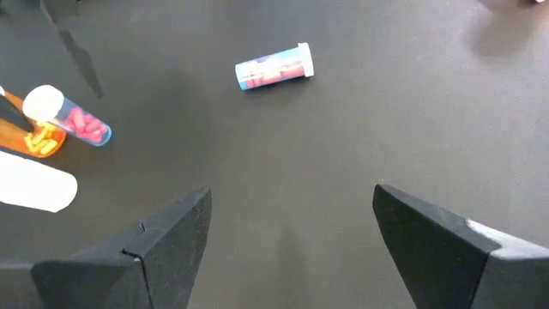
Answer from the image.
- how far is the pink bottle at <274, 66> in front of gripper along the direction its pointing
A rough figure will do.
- approximately 14 cm
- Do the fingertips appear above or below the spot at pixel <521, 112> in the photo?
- below
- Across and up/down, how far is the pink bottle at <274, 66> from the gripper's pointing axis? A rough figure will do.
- 1 cm left, 4 cm up
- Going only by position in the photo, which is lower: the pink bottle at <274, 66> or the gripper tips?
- the gripper tips
